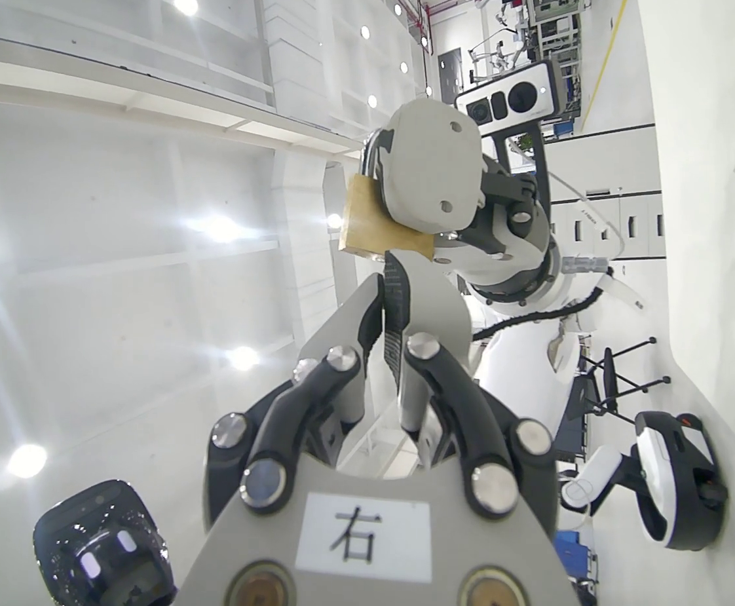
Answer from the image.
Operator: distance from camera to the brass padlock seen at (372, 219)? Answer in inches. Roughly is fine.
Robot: 5 inches
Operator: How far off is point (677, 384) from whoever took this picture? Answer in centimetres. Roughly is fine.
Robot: 206 centimetres
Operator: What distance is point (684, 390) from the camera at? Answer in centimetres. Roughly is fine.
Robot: 197 centimetres
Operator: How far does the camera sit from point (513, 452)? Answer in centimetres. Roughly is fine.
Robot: 7 centimetres
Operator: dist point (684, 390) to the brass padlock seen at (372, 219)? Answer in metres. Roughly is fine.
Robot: 2.84 metres
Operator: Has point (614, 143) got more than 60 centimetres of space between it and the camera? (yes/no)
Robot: yes
